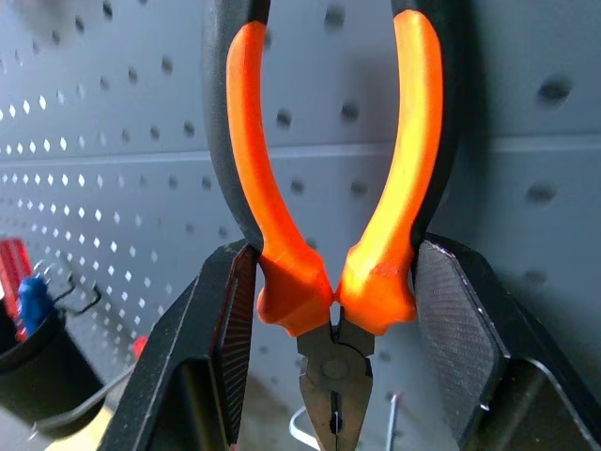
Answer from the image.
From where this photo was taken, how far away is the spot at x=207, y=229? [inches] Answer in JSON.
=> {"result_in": 7.1}
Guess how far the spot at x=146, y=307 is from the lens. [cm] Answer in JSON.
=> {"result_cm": 26.1}
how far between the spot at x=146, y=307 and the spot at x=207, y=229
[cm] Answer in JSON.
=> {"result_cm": 11.9}
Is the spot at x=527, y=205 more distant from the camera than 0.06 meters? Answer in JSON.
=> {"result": true}
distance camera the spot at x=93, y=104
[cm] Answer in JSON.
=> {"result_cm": 18.8}
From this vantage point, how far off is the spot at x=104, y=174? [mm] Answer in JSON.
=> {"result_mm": 211}
